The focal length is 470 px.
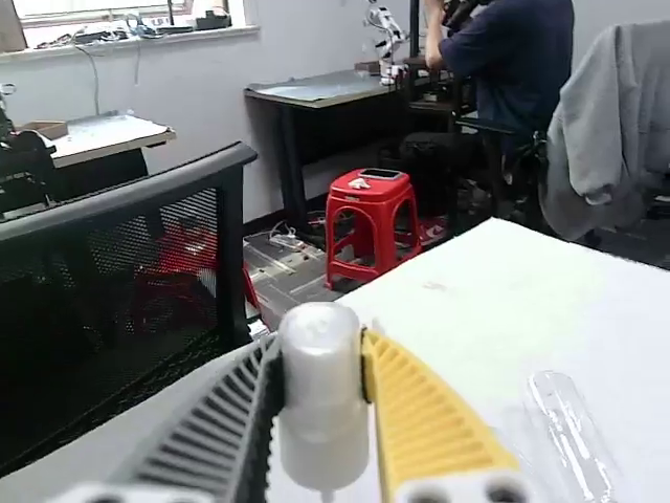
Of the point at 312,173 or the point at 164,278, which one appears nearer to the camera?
the point at 164,278

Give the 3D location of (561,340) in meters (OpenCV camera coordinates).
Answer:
(0.208, 0.083, 0.435)

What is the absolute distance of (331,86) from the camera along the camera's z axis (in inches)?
86.83

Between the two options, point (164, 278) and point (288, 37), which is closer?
point (164, 278)

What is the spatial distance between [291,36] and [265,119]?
45.5 cm

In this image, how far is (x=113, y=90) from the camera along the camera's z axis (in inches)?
82.88

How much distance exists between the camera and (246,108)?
247.1 cm

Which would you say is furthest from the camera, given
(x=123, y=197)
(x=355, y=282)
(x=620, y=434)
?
(x=355, y=282)

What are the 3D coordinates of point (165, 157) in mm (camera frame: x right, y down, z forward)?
(-827, -446, 2304)

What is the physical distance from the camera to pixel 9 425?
1.678 ft

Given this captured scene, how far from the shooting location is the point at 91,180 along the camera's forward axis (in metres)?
1.48

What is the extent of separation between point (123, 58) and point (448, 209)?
158.8cm

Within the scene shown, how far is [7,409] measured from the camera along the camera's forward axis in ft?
1.66

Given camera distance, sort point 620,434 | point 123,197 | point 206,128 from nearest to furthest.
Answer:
point 620,434
point 123,197
point 206,128

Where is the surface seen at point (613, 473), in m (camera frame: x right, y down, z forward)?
(0.186, 0.150, 0.316)

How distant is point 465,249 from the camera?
0.60m

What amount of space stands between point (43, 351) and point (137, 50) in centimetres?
197.3

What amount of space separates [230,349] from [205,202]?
0.23m

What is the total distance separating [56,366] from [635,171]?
1.45 meters

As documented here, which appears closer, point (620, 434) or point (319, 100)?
point (620, 434)

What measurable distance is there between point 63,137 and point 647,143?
1.82 m

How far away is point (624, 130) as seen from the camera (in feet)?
4.22

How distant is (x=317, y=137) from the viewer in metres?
2.42
